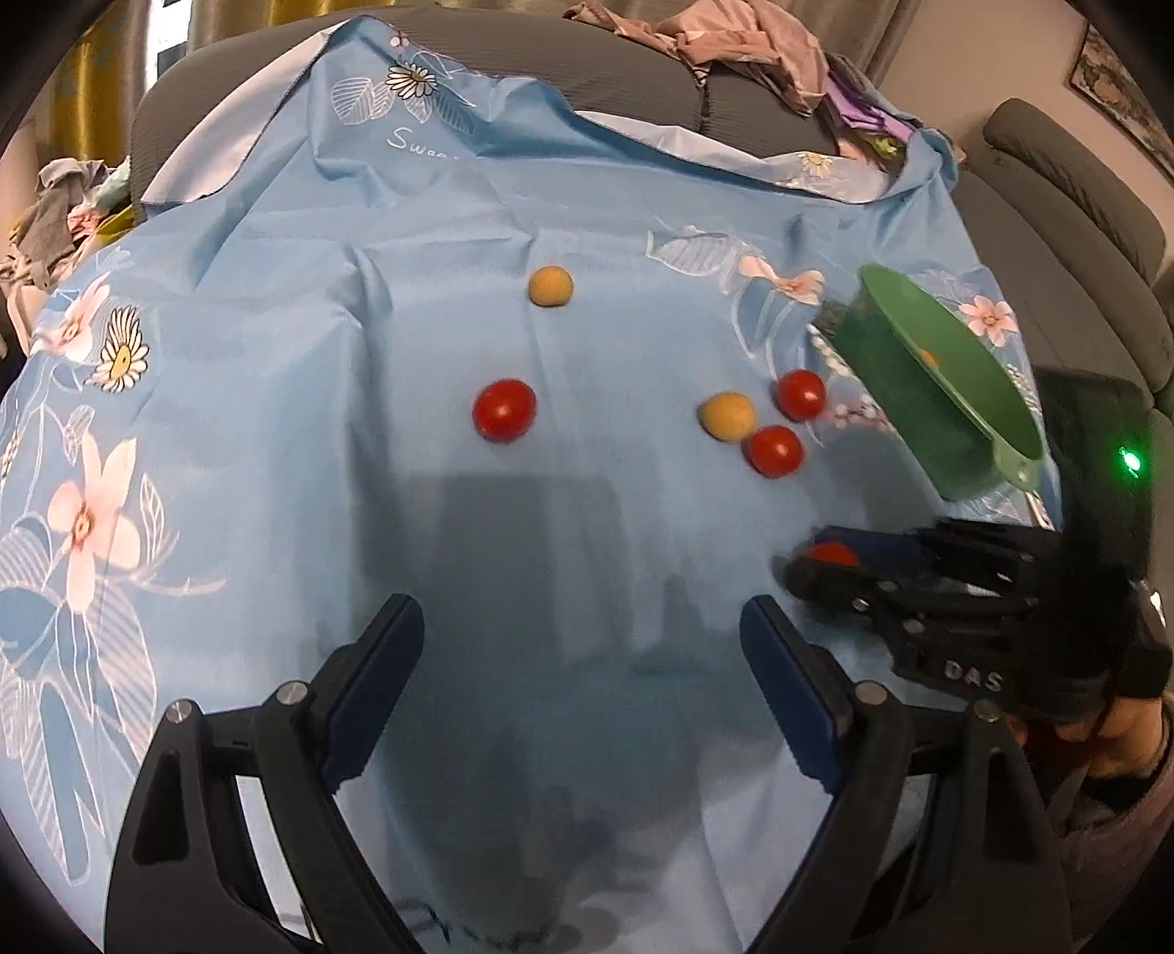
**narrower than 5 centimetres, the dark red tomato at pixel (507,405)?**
yep

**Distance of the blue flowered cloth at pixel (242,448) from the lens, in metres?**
around 0.151 metres

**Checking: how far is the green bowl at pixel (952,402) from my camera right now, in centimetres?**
around 18.8 centimetres

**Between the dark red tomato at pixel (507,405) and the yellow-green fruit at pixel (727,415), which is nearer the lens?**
the dark red tomato

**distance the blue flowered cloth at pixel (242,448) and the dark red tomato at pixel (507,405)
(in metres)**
around 0.121 metres

